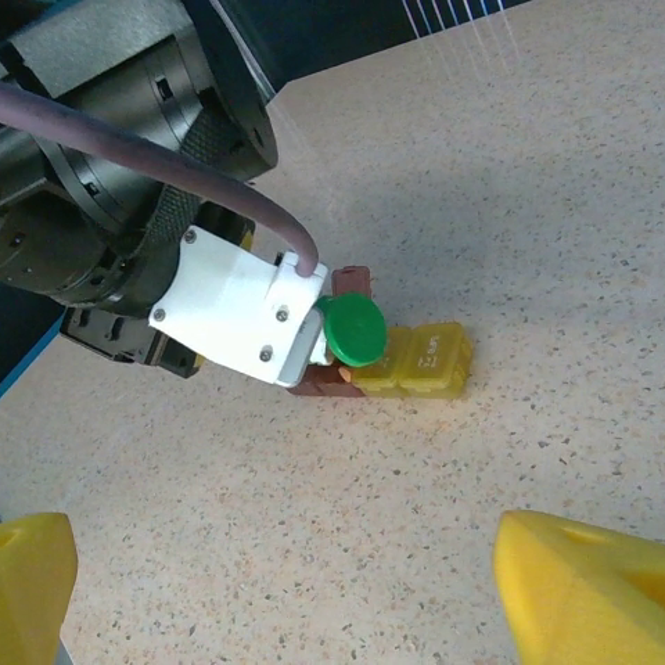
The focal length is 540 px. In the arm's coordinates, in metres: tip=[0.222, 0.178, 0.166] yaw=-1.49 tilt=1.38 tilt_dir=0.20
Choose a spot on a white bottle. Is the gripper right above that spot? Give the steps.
White bottle: at (353, 329)
Spot straight below the gripper: below the picture
Gap right in the picture: about -0.010 m
Gap up in the picture: about 0.151 m
Picture right, in the arm's axes = (cos(yaw), sin(yaw)) = (cos(-1.49), sin(-1.49)) = (0.081, -0.997)
Picture up, in the arm's axes = (-sin(yaw), cos(yaw)) = (0.997, 0.081)
Move = gap right * picture right + gap up * picture up = -0.010 * (0.081, -0.997) + 0.151 * (0.997, 0.081) = (0.150, 0.022) m
Target = tip + move = (0.222, 0.178) + (0.150, 0.022) = (0.372, 0.200) m
Length of the move = sqrt(0.150^2 + 0.022^2) = 0.152 m
Lined up (within 0.02 m)? 0.152 >= 0.02, so no
